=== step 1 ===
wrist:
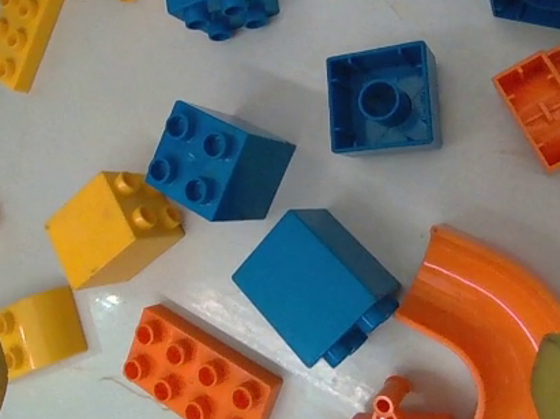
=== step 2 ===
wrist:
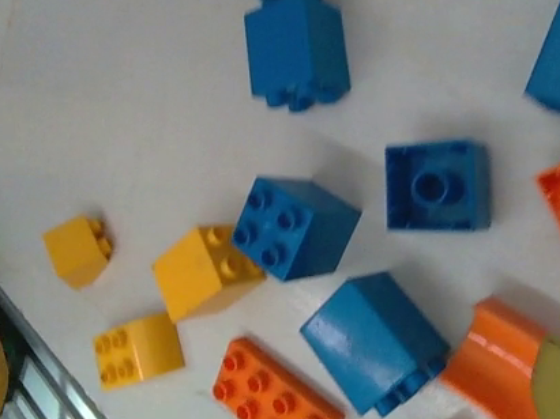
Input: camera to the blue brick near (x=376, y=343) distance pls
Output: 188 mm
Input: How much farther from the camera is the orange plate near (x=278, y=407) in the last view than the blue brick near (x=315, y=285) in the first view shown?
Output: 74 mm
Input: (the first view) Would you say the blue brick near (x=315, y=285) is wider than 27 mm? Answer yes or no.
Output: yes
